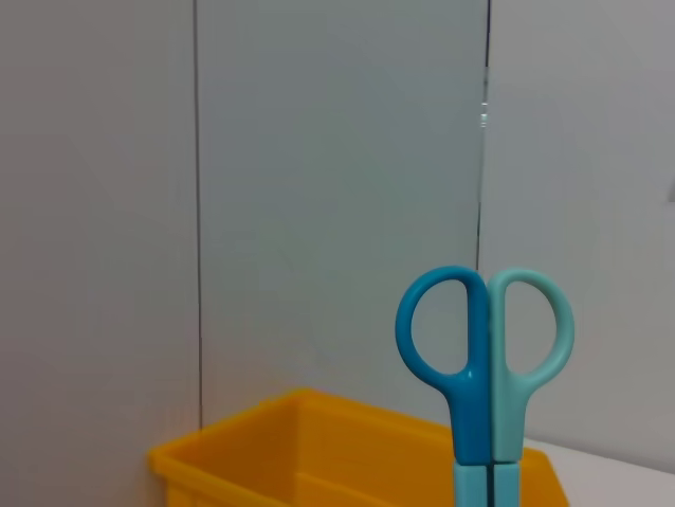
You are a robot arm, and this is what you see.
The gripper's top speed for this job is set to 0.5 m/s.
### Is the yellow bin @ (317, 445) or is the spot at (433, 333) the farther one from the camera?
The spot at (433, 333)

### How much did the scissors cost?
Can't tell from the photo.

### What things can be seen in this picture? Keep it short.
Scissors, an orange-yellow bin and pale wall panels.

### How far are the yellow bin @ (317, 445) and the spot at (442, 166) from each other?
32.5 cm

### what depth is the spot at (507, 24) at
69.1 cm

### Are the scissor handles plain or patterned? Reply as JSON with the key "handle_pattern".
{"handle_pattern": "plain"}

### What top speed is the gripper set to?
0.5 m/s

